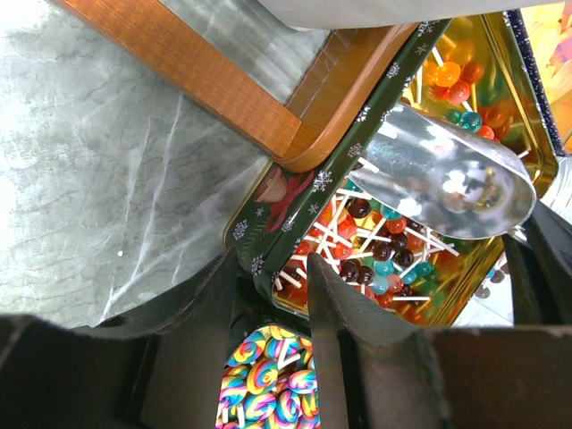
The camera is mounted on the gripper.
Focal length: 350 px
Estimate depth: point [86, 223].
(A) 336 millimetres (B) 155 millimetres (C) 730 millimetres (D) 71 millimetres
B
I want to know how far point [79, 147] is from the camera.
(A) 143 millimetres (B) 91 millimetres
A
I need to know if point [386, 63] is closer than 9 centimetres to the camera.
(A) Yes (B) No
B
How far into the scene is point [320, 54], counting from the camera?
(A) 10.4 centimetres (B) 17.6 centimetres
B
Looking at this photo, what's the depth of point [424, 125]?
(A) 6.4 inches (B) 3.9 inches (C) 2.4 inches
A
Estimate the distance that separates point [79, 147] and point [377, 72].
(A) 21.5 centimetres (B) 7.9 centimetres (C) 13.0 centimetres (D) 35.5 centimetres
C
